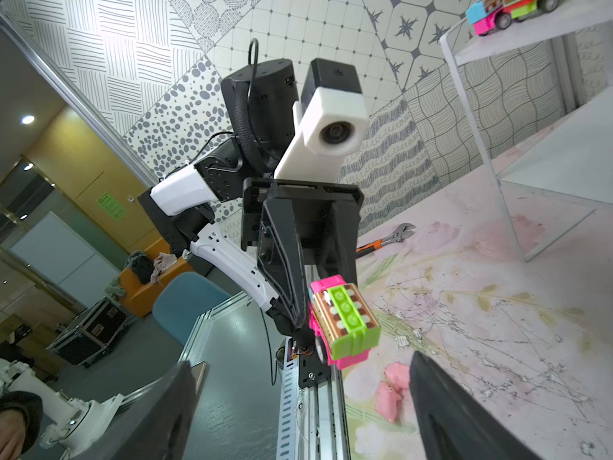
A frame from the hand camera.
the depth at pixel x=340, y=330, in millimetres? 120 millimetres.
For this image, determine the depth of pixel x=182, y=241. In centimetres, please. 47.3 centimetres.
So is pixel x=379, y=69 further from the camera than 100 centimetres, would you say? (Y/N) N.
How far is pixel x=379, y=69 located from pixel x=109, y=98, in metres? 0.678 metres.
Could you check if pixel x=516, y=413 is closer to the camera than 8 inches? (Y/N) N.
